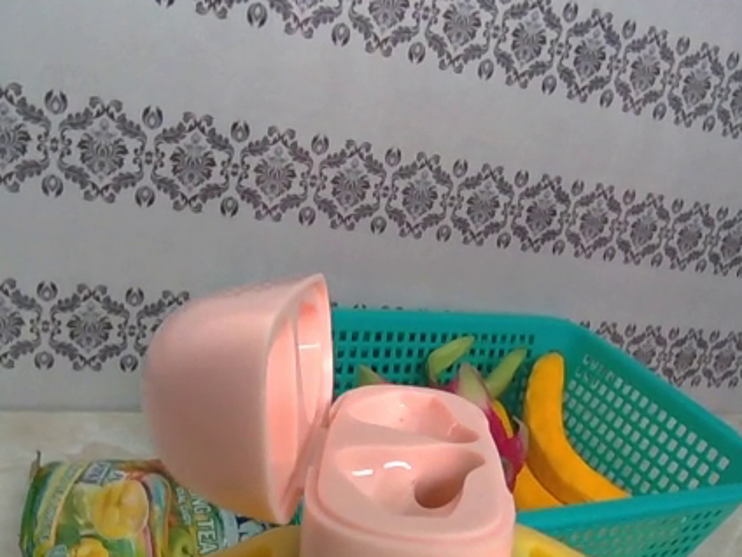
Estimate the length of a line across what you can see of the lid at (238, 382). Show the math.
True size ≈ 2.3 cm
Opposite edges: (238, 288), (238, 512)
Apparent size = 512 - 288 = 224 px
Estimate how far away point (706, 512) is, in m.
0.453
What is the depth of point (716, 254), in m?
0.702
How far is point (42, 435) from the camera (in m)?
0.495
